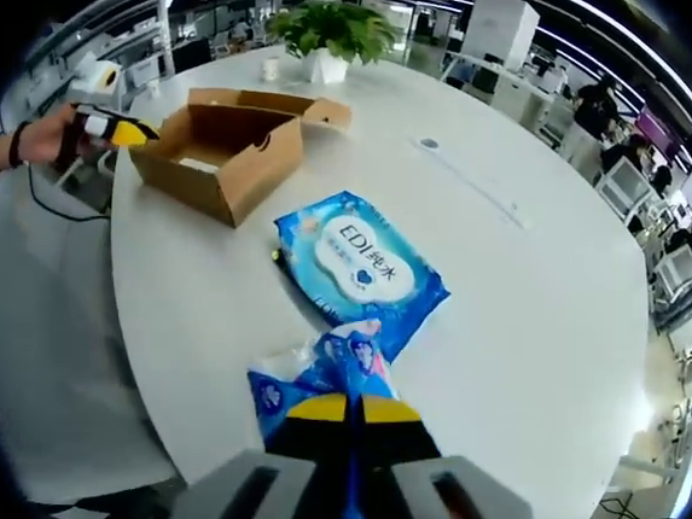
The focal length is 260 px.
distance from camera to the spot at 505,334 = 10 inches.
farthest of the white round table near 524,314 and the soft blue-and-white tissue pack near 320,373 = The white round table.
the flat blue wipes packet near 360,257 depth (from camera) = 10 inches.
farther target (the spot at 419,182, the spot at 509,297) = The spot at 419,182.
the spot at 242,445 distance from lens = 7 inches.
